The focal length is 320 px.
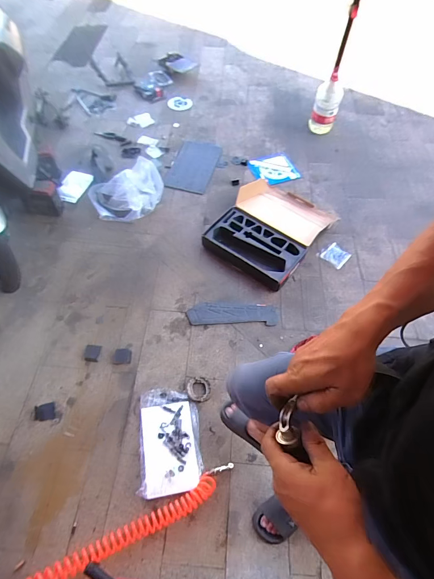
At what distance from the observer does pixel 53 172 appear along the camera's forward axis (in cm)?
160.4

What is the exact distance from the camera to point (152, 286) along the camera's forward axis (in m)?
1.462

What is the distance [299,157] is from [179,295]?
114.3cm

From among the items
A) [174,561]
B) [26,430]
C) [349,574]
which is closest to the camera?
[349,574]

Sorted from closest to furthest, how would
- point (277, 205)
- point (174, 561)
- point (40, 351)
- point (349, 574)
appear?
point (349, 574)
point (174, 561)
point (40, 351)
point (277, 205)

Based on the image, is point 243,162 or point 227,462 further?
point 243,162

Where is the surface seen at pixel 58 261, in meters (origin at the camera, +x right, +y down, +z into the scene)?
(-0.732, -0.129, 1.491)

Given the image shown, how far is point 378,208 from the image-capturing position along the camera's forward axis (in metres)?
1.730

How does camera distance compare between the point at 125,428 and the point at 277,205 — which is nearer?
the point at 125,428

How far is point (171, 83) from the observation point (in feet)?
6.831

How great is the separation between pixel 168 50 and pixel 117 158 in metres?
0.963

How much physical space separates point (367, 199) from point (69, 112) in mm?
1772

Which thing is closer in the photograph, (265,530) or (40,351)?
(265,530)

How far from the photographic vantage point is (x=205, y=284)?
1472mm

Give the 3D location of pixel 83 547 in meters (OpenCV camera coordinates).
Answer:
(-0.400, 0.774, 0.933)

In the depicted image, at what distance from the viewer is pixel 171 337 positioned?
1331 millimetres

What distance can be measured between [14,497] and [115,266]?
0.940 meters

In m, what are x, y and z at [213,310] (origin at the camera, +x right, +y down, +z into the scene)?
(-0.016, 0.093, 1.399)

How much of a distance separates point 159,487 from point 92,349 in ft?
1.849

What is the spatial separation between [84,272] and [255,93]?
1.642m

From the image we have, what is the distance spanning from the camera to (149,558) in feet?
3.089

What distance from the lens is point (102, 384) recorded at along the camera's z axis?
1.221 metres

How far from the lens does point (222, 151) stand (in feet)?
6.199
